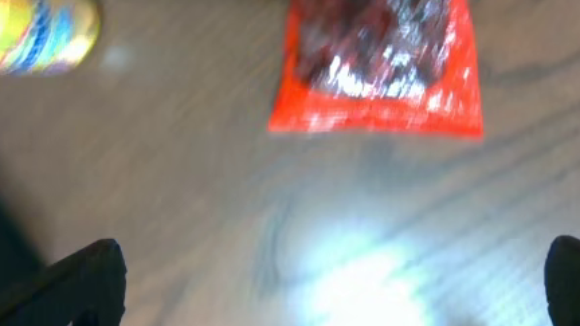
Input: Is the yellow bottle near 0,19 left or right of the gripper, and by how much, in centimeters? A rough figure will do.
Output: left 14
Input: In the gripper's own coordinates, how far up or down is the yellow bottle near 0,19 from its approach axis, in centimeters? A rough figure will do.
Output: up 3
